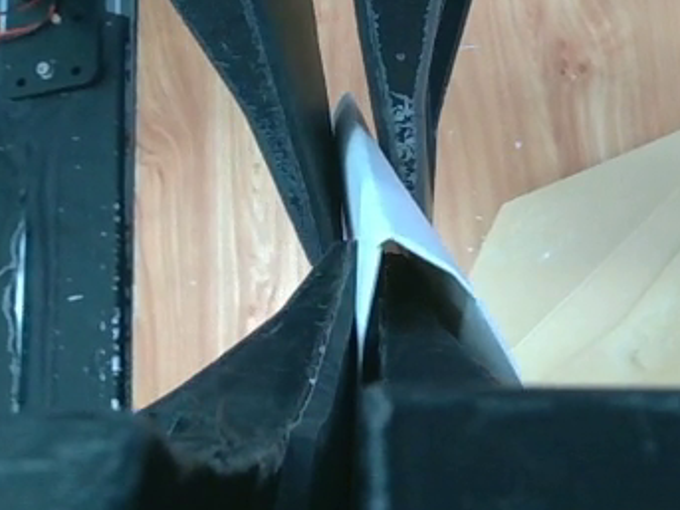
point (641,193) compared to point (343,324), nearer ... Point (343,324)
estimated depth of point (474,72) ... 491 mm
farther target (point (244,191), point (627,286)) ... Point (244,191)
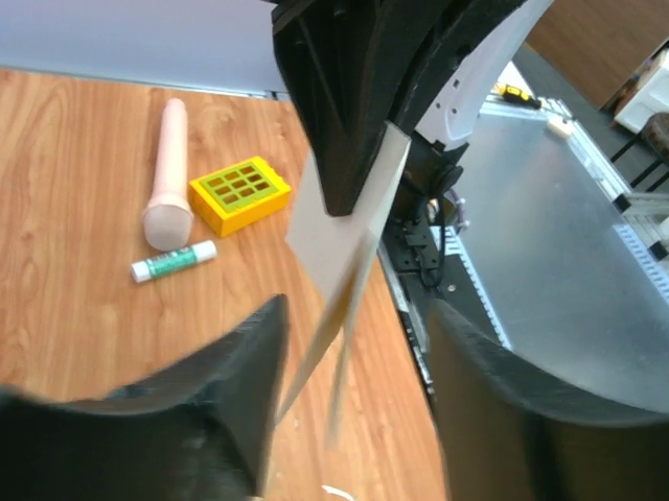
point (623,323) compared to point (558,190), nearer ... Point (623,323)
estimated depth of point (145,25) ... 654 mm
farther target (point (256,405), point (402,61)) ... Point (402,61)
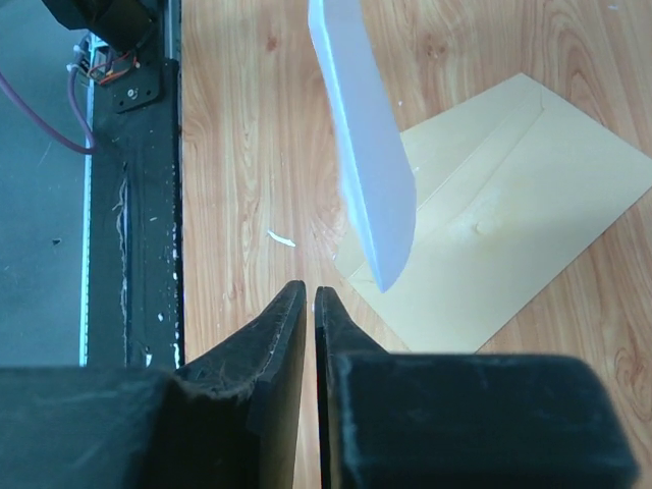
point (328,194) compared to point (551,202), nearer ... Point (551,202)
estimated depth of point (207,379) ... 73 mm
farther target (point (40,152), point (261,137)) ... Point (40,152)
